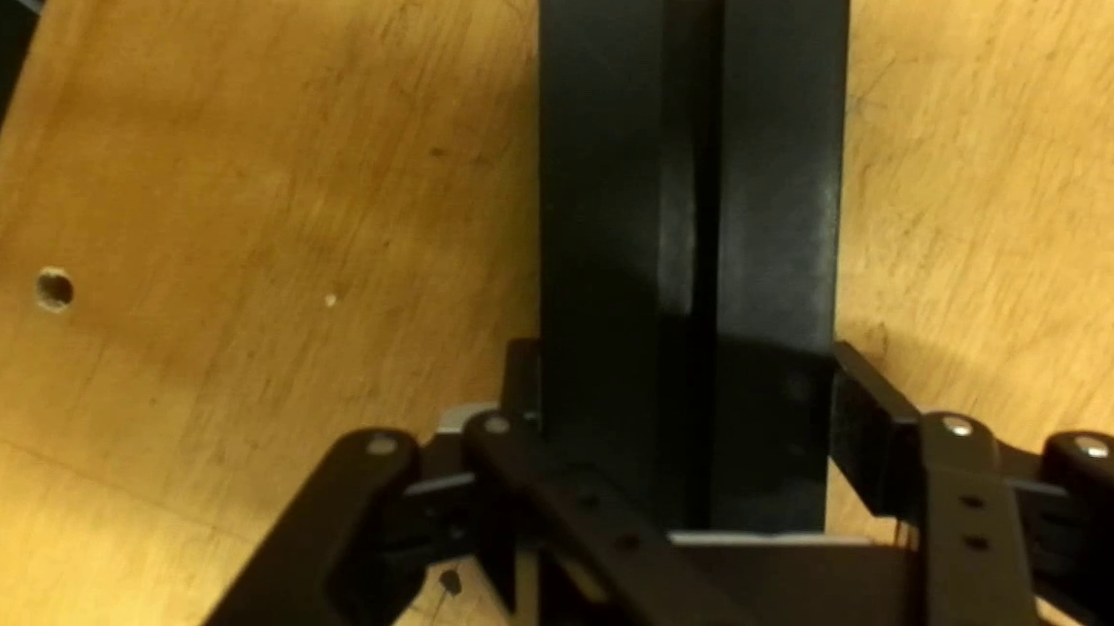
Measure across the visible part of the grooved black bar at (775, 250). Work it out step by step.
Real size ≈ 2.5 cm
Endpoints: (719, 249), (836, 252)
Size in pixels = √((836 - 719)² + (252 - 249)²) = 117 px
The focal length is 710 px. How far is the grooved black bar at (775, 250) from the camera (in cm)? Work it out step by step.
Distance from the camera = focal length × real size / size in pixels = 710 × 2.5 / 117 = 15.2 cm
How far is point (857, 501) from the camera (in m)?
0.177
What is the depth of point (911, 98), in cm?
16.8
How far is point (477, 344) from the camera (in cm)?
17.5
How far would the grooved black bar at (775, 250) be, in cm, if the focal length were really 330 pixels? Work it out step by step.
Distance from the camera = focal length × real size / size in pixels = 330 × 2.5 / 117 = 7.1 cm
